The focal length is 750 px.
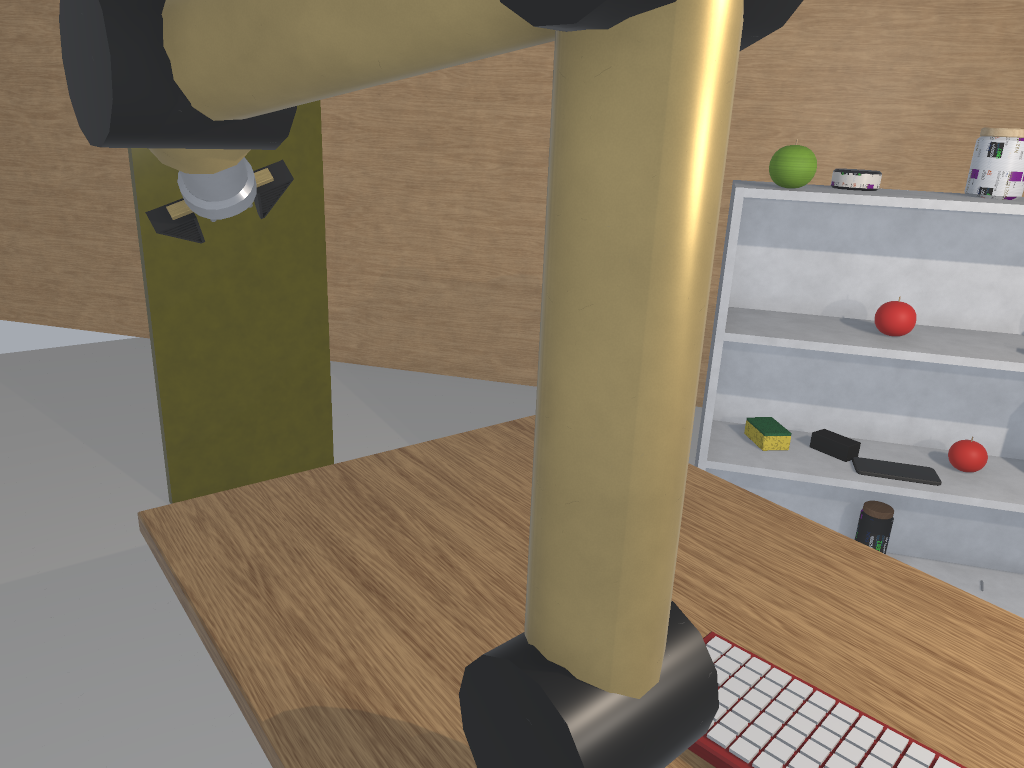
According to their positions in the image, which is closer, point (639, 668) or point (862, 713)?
point (639, 668)

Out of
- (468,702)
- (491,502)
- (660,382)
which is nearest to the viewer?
(660,382)

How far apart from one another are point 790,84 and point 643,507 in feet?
9.664

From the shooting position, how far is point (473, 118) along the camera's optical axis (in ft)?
10.534

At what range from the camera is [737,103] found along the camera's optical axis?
294.0cm

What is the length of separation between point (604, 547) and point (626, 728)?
0.108m

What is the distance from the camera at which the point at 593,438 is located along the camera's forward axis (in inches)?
14.49

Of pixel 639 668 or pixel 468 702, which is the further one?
pixel 468 702

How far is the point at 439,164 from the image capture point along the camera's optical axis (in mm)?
3308

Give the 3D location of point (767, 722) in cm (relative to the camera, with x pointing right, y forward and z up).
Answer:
(20.1, 59.2, -26.7)

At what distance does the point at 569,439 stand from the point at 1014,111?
3122 millimetres

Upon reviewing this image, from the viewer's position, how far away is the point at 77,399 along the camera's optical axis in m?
3.113

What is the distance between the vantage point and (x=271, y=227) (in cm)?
223.8

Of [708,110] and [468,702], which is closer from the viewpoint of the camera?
[708,110]

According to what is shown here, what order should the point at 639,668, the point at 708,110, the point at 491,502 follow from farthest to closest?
the point at 491,502
the point at 639,668
the point at 708,110

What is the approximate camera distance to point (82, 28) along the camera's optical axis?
46.7cm

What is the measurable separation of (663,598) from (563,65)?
277 millimetres

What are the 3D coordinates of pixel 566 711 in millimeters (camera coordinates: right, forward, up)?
(29, 396, -173)

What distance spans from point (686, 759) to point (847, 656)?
0.220 metres

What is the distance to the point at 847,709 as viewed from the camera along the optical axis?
61.0 cm

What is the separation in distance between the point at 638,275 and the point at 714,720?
0.418 m

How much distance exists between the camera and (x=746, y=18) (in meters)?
0.338

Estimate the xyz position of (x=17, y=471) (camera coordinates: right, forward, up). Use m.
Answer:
(-1.632, 2.483, -0.289)
